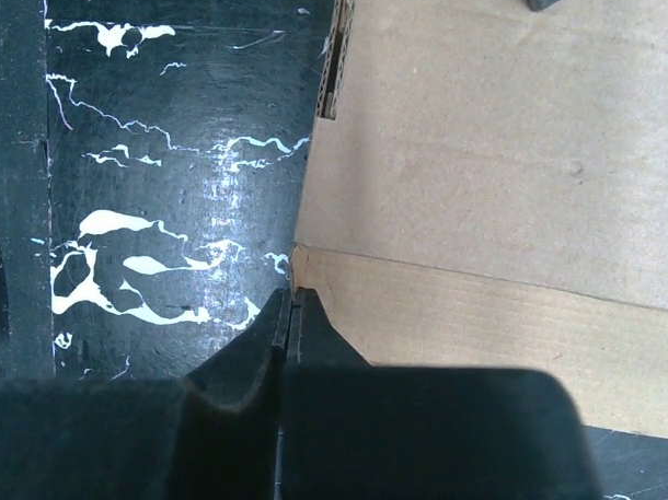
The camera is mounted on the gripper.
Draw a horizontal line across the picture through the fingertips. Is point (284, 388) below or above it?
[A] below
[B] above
[A]
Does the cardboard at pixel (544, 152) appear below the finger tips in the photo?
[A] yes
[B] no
[B]
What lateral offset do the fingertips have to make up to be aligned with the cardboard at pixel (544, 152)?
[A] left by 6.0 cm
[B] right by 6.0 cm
[B]
